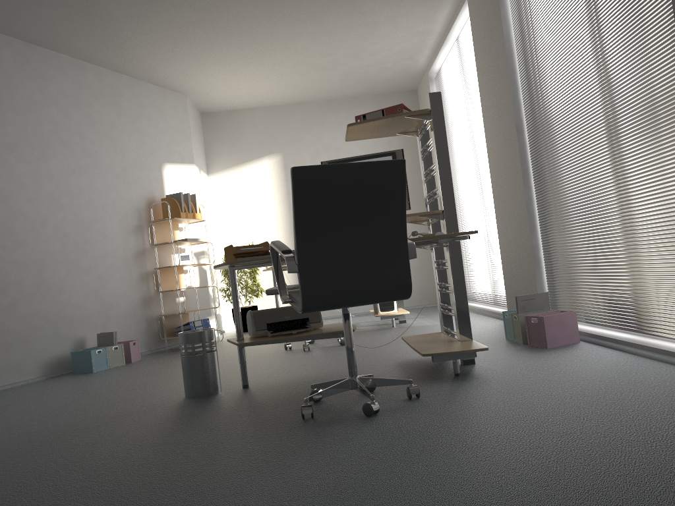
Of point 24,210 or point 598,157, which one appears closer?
point 598,157

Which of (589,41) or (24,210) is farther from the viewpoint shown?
(24,210)

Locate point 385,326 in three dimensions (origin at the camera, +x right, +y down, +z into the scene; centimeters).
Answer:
(49, 75, 598)

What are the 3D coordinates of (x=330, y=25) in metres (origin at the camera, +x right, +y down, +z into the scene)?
(-0.07, -2.20, 5.66)

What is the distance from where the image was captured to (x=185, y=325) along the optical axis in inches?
248

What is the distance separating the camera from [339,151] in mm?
8027

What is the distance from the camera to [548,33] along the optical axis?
383 centimetres

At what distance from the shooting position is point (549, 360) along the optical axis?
10.3 ft

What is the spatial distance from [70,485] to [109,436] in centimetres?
66

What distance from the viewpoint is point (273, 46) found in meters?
6.00

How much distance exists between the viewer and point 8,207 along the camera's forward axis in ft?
16.0

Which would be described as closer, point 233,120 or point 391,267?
point 391,267

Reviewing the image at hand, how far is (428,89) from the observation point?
24.1 feet

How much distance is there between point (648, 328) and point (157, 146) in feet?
17.6

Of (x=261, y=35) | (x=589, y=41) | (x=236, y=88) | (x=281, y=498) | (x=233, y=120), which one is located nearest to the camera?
(x=281, y=498)

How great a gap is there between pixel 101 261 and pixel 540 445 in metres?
4.89

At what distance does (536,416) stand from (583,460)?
0.49 metres

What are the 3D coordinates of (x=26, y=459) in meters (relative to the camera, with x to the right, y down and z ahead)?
(-1.27, 0.84, 2.38)

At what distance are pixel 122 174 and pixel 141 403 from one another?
3431mm

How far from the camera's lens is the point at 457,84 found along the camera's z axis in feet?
20.4

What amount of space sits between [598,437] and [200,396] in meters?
2.17

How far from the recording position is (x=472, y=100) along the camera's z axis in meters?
5.75

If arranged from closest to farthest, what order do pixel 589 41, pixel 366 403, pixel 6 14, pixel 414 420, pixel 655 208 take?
1. pixel 414 420
2. pixel 366 403
3. pixel 655 208
4. pixel 589 41
5. pixel 6 14
